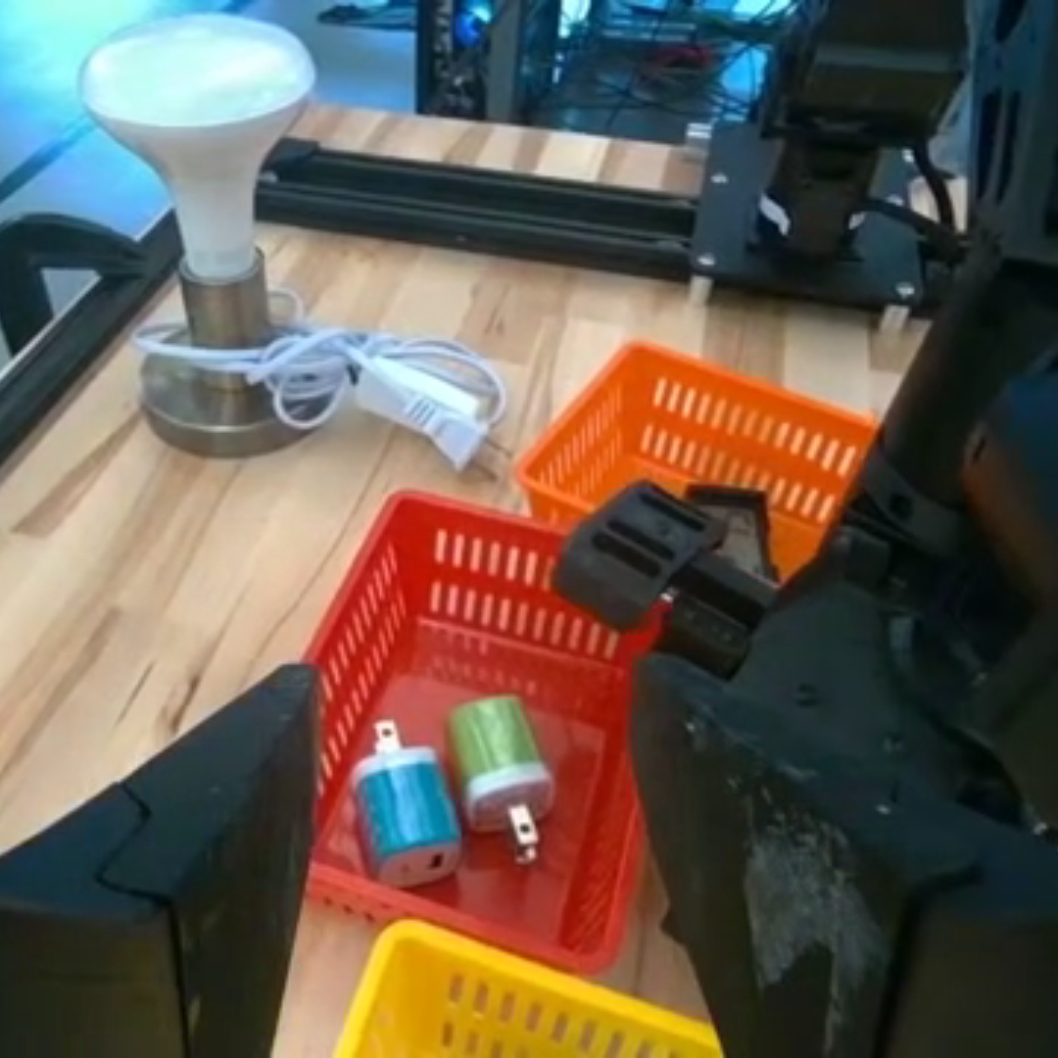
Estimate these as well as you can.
Range to the green plug @ (498, 756) in cm? Roughly is fine.
The green plug @ (498, 756) sits about 31 centimeters away.
What's the overall length of the green plug @ (498, 756) in cm? Roughly is fine.
5 centimeters.
Teleop here, how wide is the green plug @ (498, 756) so I can set the jaws in cm? Roughly is fine.
My estimate is 3 centimeters.
Find the depth of the blue plug @ (404, 809). Answer in cm. Roughly is fine.
Depth: 30 centimeters.
